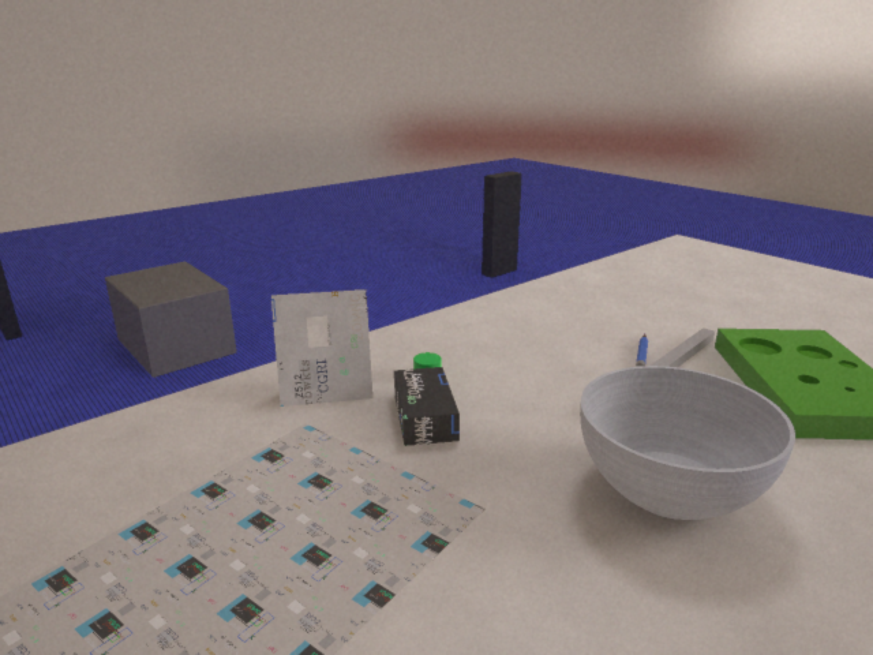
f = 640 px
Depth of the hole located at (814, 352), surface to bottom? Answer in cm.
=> 0.7 centimeters
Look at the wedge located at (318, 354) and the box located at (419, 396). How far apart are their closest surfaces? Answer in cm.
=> 2.3 centimeters
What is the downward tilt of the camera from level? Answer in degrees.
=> 24 deg
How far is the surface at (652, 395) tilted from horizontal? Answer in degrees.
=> 73 deg
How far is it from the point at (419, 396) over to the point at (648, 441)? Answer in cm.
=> 21.3 centimeters
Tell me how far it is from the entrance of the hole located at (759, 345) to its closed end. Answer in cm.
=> 0.8 centimeters
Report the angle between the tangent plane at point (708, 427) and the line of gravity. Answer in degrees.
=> 32 deg
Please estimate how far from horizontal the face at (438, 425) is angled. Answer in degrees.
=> 90 deg
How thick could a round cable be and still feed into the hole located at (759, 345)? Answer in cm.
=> 4.5 centimeters
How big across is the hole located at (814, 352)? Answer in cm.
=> 3.6 centimeters
